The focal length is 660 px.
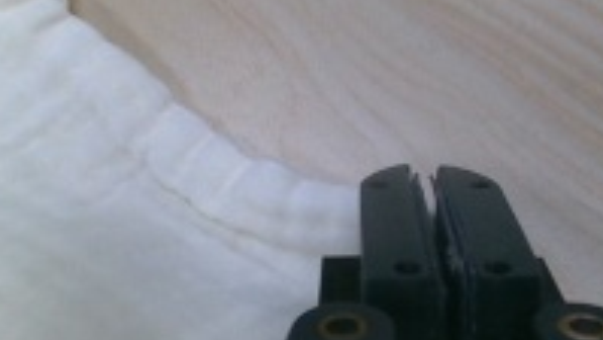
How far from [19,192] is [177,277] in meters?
0.039

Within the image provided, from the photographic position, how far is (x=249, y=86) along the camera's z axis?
0.141m

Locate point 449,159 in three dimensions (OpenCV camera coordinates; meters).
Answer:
(0.028, -0.002, 0.123)

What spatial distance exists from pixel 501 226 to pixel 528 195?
0.039 m

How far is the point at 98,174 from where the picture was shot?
0.393 feet

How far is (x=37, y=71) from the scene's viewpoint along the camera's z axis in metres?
0.141

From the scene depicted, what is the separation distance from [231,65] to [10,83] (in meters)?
0.045

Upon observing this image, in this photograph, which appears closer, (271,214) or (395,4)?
(271,214)

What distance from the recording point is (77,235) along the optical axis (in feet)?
0.364

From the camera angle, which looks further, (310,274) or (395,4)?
(395,4)

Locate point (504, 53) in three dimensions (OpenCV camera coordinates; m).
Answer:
(0.041, -0.024, 0.131)

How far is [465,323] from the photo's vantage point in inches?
2.91

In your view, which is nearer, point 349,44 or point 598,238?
point 598,238

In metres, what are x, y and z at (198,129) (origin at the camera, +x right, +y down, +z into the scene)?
(-0.018, -0.007, 0.124)

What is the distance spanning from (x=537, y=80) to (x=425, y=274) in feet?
0.224

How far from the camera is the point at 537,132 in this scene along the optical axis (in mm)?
121

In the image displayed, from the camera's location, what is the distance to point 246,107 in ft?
0.456

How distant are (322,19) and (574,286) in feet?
0.253

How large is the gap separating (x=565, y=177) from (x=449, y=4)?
0.153 feet

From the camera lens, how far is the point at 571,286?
0.349ft

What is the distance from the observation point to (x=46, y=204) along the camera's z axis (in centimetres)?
11.8
